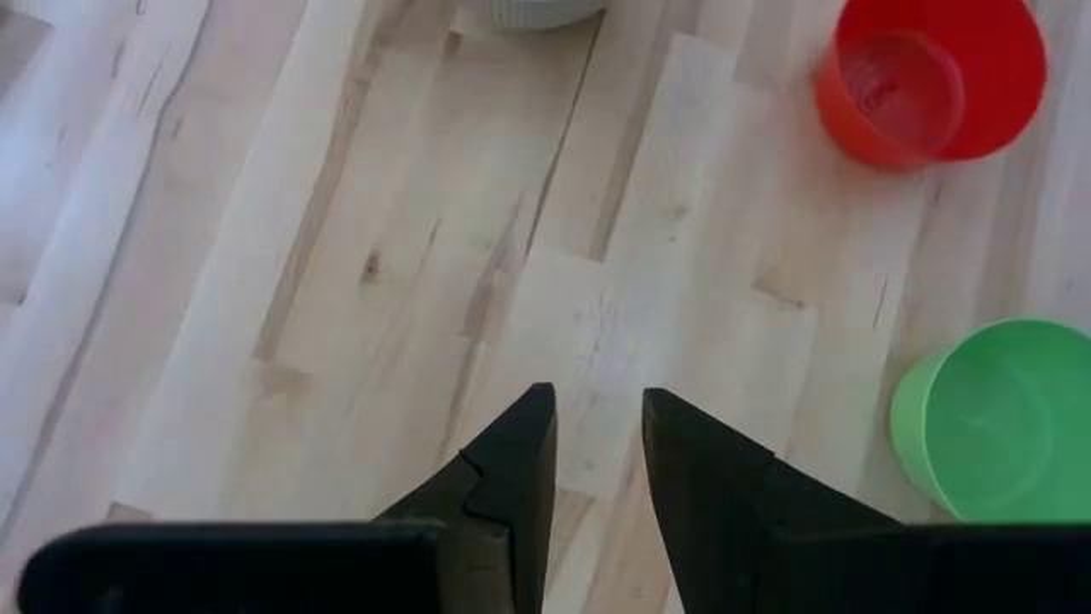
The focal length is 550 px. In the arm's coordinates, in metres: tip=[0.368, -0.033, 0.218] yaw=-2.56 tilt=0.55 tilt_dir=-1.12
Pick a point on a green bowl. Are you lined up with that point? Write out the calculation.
Green bowl: pixel (991, 411)
Where the gripper would land: (541, 420)
Gap right in the picture ~ 0.267 m
Gap up in the picture ~ 0.003 m
Picture right, in the arm's axes = (cos(yaw), sin(yaw)) = (cos(-2.56), sin(-2.56)) = (-0.836, -0.549)
Picture up, in the arm's axes = (-sin(yaw), cos(yaw)) = (0.549, -0.836)
Move = gap right * picture right + gap up * picture up = 0.267 * (-0.836, -0.549) + 0.003 * (0.549, -0.836) = (-0.222, -0.149) m
Target = tip + move = (0.368, -0.033) + (-0.222, -0.149) = (0.146, -0.182) m
Distance to move = sqrt((-0.222)**2 + (-0.149)**2) = 0.267 m
Lined up (within 0.02 m)? 0.267 >= 0.02, so no
